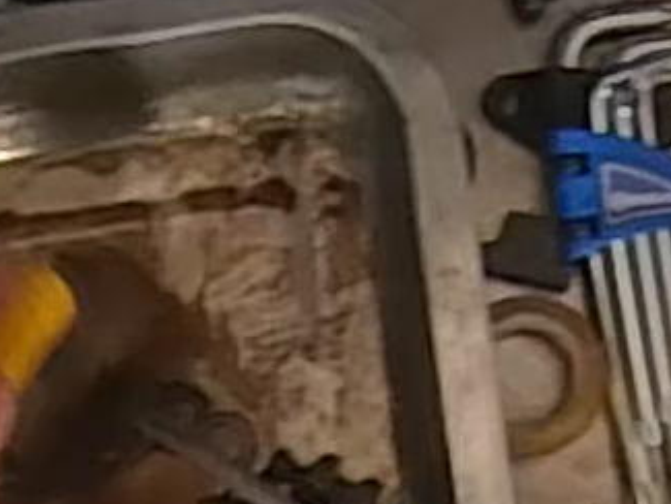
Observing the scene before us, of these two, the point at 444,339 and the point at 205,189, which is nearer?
the point at 444,339

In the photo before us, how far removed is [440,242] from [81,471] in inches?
4.52

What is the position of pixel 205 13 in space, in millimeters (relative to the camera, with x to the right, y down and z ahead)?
(-30, -55, 385)

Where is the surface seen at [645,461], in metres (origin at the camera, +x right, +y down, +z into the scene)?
(0.081, 0.055, 0.418)

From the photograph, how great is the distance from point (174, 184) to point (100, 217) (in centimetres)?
2.1

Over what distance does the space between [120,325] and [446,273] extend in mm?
91

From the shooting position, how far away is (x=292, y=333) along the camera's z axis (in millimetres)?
410

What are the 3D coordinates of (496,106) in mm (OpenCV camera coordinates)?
(43, -39, 437)

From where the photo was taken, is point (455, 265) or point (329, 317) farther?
point (329, 317)

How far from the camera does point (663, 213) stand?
41.4 cm

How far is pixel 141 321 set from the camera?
0.41m

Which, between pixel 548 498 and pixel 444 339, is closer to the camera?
pixel 444 339

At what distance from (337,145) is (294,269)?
0.03 meters

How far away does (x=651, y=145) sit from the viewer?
1.365 feet

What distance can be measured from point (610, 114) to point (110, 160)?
0.420 feet

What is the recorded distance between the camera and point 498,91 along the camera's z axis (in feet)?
1.44

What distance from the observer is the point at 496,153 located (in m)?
0.43

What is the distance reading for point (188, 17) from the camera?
38.6cm

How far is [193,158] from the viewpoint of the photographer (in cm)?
41.7

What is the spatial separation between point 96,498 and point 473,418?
0.11 m

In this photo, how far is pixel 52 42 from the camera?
386 mm
